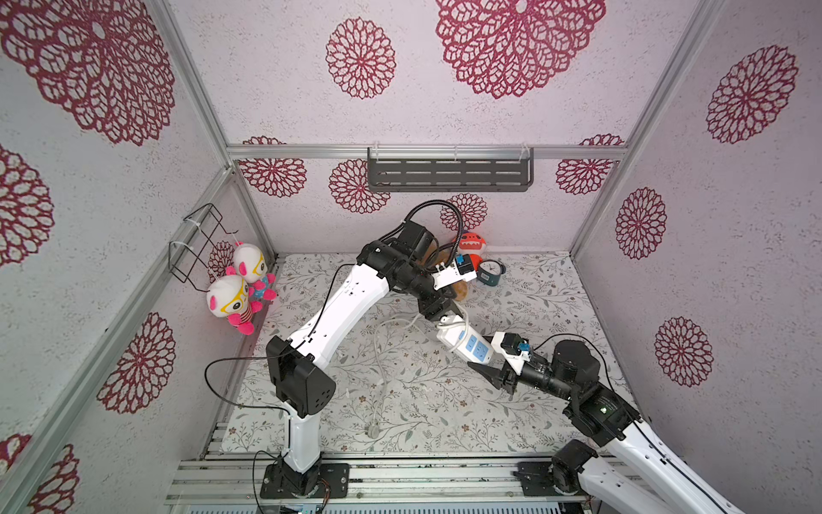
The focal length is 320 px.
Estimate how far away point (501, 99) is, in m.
0.86
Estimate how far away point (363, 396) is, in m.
0.89
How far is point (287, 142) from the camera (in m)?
0.94
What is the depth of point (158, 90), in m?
0.71
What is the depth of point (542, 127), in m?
0.91
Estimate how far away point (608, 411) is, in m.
0.52
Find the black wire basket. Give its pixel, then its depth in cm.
(188, 253), 76.4 cm
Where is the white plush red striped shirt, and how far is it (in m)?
(227, 296), 0.862 m
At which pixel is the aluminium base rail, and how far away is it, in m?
(218, 479), 0.778 m
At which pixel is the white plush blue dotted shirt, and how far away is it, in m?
(250, 263), 0.949 m
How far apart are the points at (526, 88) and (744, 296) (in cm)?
68.1
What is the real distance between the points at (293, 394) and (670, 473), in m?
0.57
